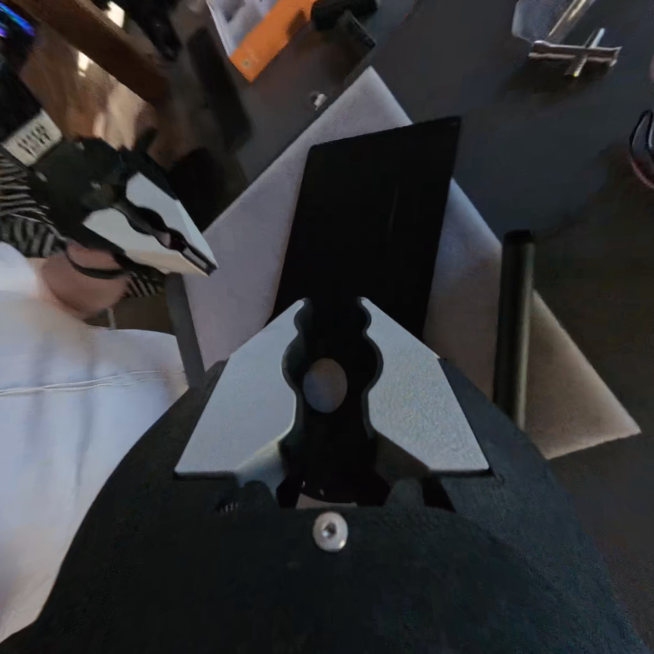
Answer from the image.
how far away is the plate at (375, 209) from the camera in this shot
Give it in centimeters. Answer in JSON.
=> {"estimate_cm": 22.5}
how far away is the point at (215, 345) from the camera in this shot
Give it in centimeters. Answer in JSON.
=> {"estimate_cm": 30.5}
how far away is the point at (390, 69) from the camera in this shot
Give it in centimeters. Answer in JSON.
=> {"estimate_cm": 24.0}
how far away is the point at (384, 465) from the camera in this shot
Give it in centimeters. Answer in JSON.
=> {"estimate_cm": 7.1}
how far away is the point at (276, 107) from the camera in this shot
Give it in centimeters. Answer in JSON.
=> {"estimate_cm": 83.6}
